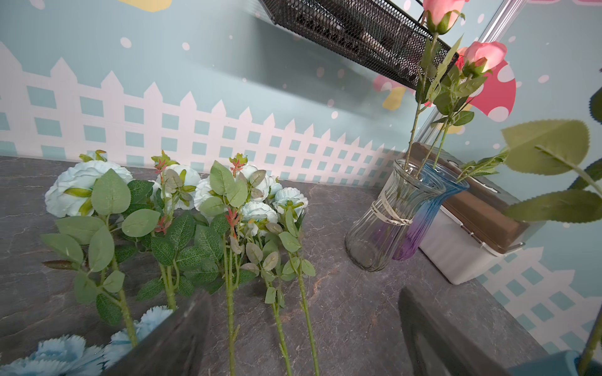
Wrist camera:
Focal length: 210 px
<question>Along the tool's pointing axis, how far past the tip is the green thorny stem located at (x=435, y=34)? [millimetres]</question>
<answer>around 334 mm</answer>
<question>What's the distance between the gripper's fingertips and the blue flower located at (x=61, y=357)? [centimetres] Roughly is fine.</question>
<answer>around 22 cm</answer>
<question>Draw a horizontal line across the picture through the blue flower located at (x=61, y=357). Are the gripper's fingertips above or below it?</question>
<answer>above</answer>
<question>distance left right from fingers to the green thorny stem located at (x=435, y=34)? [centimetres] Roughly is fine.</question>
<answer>right 21 cm</answer>
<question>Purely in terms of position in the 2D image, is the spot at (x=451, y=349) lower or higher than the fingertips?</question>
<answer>lower</answer>
